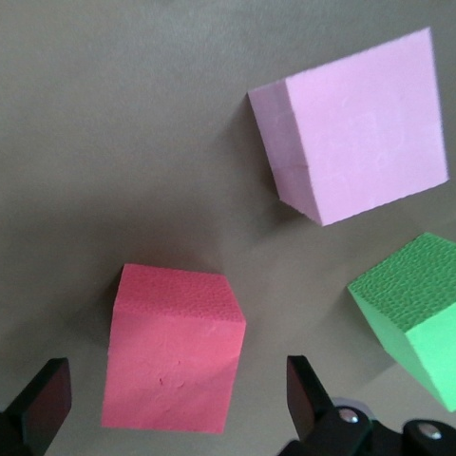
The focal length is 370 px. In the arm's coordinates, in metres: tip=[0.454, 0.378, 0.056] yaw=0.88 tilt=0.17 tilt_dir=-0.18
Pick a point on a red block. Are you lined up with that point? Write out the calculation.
Red block: at (171, 347)
Spot straight below the gripper: (178, 363)
Offset right in the picture ≈ -0.003 m
Offset up in the picture ≈ 0.009 m
Picture right, in the arm's axes = (cos(yaw), sin(yaw)) = (cos(0.88), sin(0.88)) = (0.637, 0.771)
Picture up, in the arm's axes = (-sin(yaw), cos(yaw)) = (-0.771, 0.637)
Move = offset right × picture right + offset up × picture up = -0.003 × (0.637, 0.771) + 0.009 × (-0.771, 0.637) = (-0.009, 0.003) m
Target = tip + move = (0.454, 0.378) + (-0.009, 0.003) = (0.445, 0.381) m
Length of the move = √((-0.009)² + 0.003²) = 0.009 m
Lined up (within 0.02 m)? 0.009 < 0.02, so yes
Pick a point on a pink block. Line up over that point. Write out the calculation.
Pink block: at (351, 123)
Spot straight below the gripper: (178, 363)
Offset right in the picture ≈ 0.072 m
Offset up in the picture ≈ 0.103 m
Picture right, in the arm's axes = (cos(yaw), sin(yaw)) = (cos(0.88), sin(0.88)) = (0.637, 0.771)
Picture up, in the arm's axes = (-sin(yaw), cos(yaw)) = (-0.771, 0.637)
Move = offset right × picture right + offset up × picture up = 0.072 × (0.637, 0.771) + 0.103 × (-0.771, 0.637) = (-0.034, 0.121) m
Target = tip + move = (0.454, 0.378) + (-0.034, 0.121) = (0.420, 0.499) m
Length of the move = √((-0.034)² + 0.121²) = 0.126 m
Already lined up (within 0.02 m)? 0.126 ≥ 0.02, so no
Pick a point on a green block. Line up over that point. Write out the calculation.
Green block: at (438, 318)
Spot straight below the gripper: (178, 363)
Offset right in the picture ≈ 0.126 m
Offset up in the picture ≈ 0.012 m
Picture right, in the arm's axes = (cos(yaw), sin(yaw)) = (cos(0.88), sin(0.88)) = (0.637, 0.771)
Picture up, in the arm's axes = (-sin(yaw), cos(yaw)) = (-0.771, 0.637)
Move = offset right × picture right + offset up × picture up = 0.126 × (0.637, 0.771) + 0.012 × (-0.771, 0.637) = (0.071, 0.105) m
Target = tip + move = (0.454, 0.378) + (0.071, 0.105) = (0.525, 0.483) m
Length of the move = √(0.071² + 0.105²) = 0.127 m
Already lined up (within 0.02 m)? 0.127 ≥ 0.02, so no
